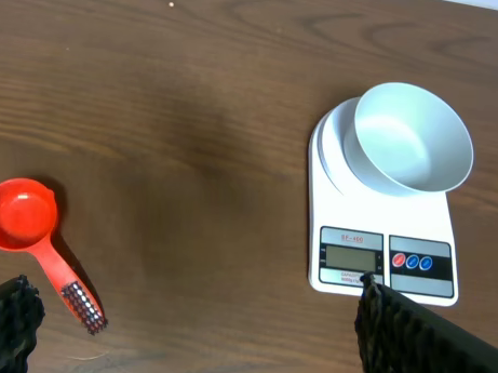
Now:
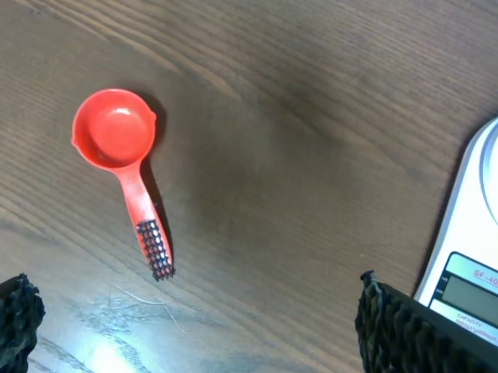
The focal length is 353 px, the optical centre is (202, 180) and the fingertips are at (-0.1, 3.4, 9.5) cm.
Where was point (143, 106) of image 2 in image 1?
[40, 187]
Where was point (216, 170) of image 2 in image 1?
[120, 222]
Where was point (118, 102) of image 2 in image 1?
[17, 190]
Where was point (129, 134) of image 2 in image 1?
[33, 214]
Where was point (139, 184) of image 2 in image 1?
[54, 254]
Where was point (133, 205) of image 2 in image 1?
[53, 274]
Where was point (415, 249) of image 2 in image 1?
[297, 235]
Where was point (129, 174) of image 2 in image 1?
[42, 248]
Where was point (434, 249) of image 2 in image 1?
[310, 230]
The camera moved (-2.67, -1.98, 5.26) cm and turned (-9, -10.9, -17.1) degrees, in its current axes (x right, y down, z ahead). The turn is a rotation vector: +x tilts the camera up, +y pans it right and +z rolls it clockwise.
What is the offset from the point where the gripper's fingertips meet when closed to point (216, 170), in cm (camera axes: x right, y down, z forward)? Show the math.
Same point in image 1: (120, 222)
Lens distortion: small
Without the rotation = (120, 222) rotated by (9, 10.9, 17.1) degrees = (188, 151)
Disparity in x = 188 - 216 = -28 px
Pixels from centre = 188 - 202 = -14 px
Depth = (focal length × move right - pixels from centre × move ahead) / disparity = (353 × (-2.67) - (-14) × 5.26) / (-28) = (-942.51 - (-73.64)) / (-28) = -868.87 / (-28) = 31.0 cm
Right of the camera = (x - centre x) × depth / focal length = (216 - 202) × 31.0 / 353 = 1.2 cm
Down from the camera = (y - centre y) × depth / focal length = (170 - 180) × 31.0 / 353 = -0.9 cm
Offset = (right, down, depth) - fingertips = (1.2, -0.9, 31.0) - (-0.1, 3.4, 9.5) = (1.3, -4.3, 21.5) cm
Between the fingers? no
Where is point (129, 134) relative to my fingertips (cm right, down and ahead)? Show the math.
Same point in image 1: (33, 214)
Lens distortion: small
Without the rotation = (33, 214) rotated by (9, 10.9, 17.1) degrees = (113, 120)
Disparity in x = 113 - 129 = -16 px
Pixels from centre = 113 - 202 = -89 px
Depth = (focal length × move right - pixels from centre × move ahead) / disparity = (353 × (-2.67) - (-89) × 5.26) / (-16) = (-942.51 - (-468.14)) / (-16) = -474.37 / (-16) = 29.6 cm
Right of the camera = (x - centre x) × depth / focal length = (129 - 202) × 29.6 / 353 = -6.1 cm
Down from the camera = (y - centre y) × depth / focal length = (134 - 180) × 29.6 / 353 = -3.9 cm
Offset = (right, down, depth) - fingertips = (-6.1, -3.9, 29.6) - (-0.1, 3.4, 9.5) = (-6.0, -7.3, 20.1) cm
Between the fingers? no
